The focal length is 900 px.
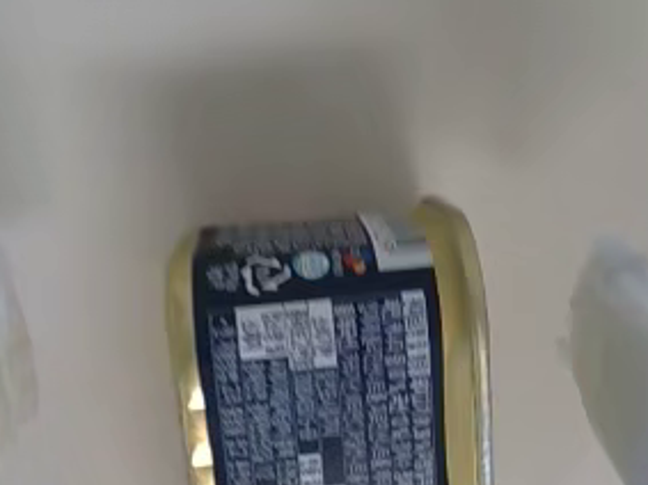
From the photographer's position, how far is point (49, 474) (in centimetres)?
18.7

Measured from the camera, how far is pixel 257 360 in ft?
0.42

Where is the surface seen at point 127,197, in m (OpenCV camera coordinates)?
(-0.038, -0.008, 0.176)

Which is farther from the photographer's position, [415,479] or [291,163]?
[291,163]

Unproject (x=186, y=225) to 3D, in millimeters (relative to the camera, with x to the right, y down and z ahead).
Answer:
(-27, -3, 179)

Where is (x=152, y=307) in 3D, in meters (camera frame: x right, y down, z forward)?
(-0.034, 0.013, 0.181)

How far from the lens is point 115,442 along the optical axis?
0.19 metres

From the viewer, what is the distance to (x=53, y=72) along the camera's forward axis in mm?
169

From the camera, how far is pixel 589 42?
0.599ft

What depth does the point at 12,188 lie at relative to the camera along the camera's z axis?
173mm

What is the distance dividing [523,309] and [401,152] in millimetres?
44

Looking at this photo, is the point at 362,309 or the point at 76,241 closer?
the point at 362,309

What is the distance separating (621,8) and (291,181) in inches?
2.95

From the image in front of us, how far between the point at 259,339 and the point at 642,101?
0.10m

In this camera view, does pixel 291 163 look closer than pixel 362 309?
No

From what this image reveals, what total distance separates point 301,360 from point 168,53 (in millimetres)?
72

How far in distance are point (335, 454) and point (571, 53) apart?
3.87 inches

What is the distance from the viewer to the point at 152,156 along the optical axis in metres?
0.17

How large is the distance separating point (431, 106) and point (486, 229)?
0.093 feet

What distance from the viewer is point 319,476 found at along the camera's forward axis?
0.13 m

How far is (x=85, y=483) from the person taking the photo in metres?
0.19
